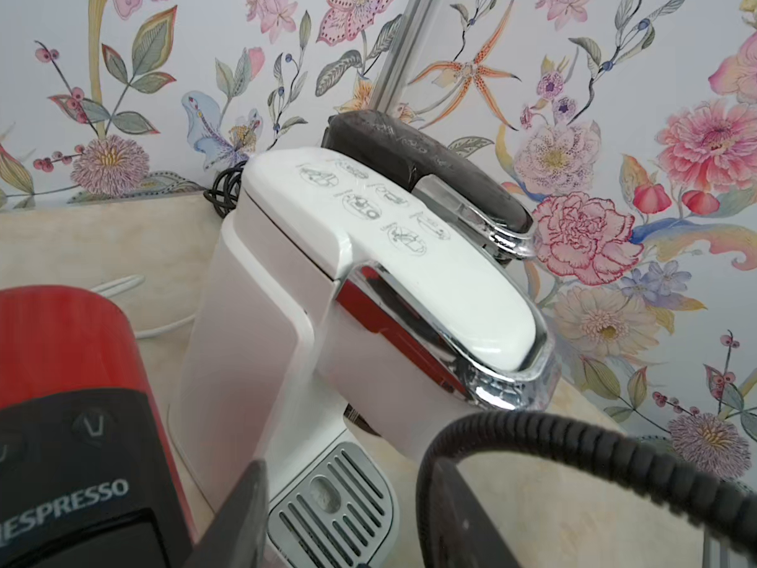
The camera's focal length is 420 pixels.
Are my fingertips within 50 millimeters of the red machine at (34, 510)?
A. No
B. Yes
A

